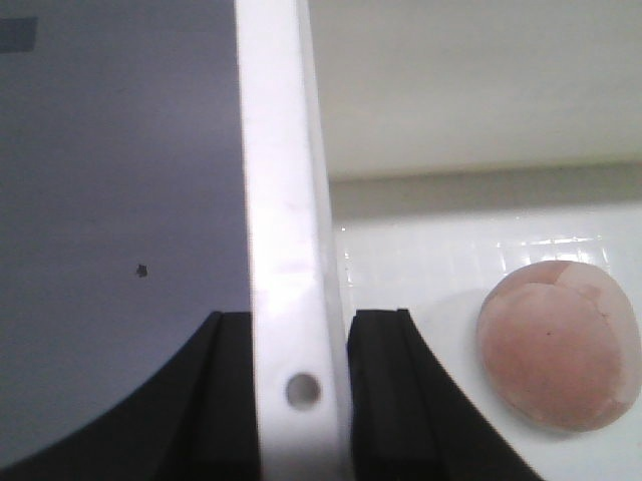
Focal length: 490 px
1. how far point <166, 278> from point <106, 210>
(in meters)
Looks like 0.222 meters.
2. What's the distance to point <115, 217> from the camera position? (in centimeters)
I'd estimate 116.3 centimeters.
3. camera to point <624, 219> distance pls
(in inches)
Roughly 13.8 inches from the viewpoint.
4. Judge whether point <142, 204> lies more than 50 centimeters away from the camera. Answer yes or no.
yes
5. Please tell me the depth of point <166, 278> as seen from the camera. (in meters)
Depth: 1.122 meters.
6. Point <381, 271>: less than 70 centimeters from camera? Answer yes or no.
yes
